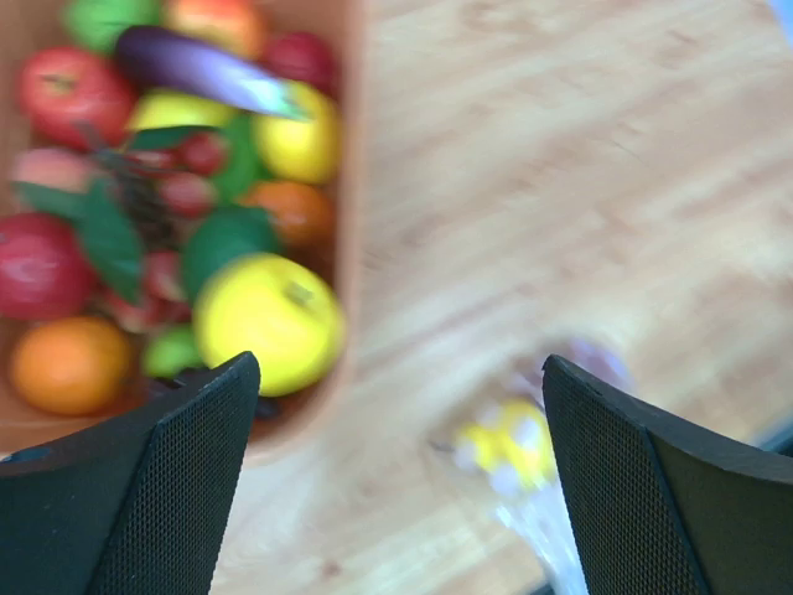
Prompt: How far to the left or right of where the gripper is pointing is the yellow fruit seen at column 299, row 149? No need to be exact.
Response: 3 inches to the left to line up with the yellow fruit seen at column 299, row 149.

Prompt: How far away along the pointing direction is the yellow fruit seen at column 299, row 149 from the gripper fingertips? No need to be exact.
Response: Looks like 10 inches.

